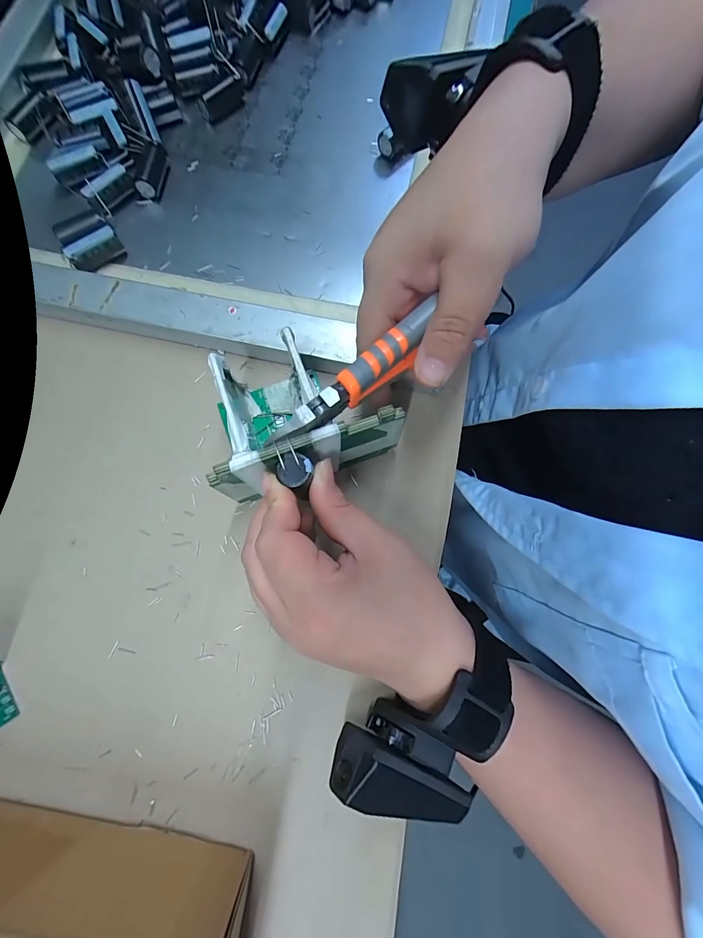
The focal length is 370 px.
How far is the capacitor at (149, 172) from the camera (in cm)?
29.2
